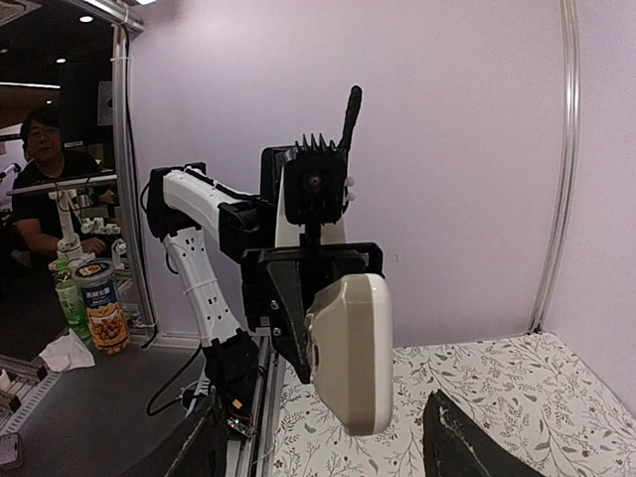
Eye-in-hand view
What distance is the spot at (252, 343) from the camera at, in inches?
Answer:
21.2
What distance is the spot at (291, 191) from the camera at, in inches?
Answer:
7.8
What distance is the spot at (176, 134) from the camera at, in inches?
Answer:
25.1
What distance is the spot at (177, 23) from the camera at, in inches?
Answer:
22.2
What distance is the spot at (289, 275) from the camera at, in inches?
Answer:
8.1
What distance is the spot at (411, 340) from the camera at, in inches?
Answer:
31.7
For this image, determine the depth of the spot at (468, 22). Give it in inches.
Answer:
22.8
